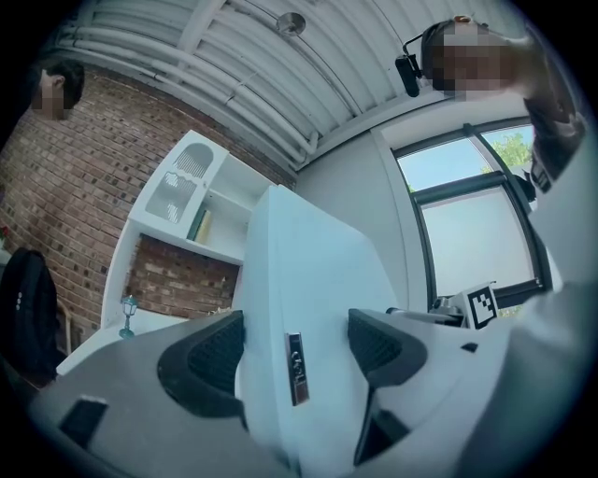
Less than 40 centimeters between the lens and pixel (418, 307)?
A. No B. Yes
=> A
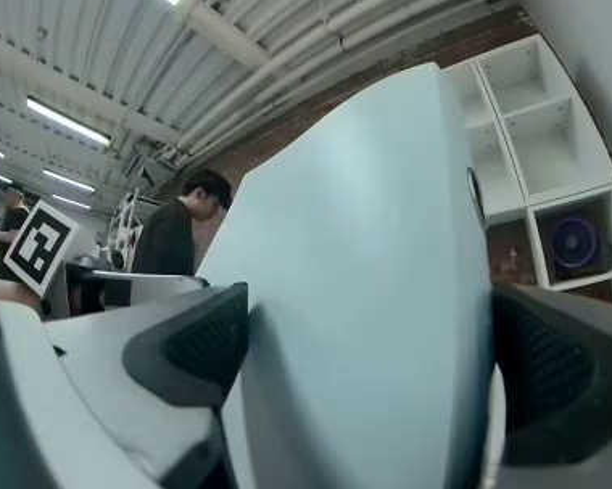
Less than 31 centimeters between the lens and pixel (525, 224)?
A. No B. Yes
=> A
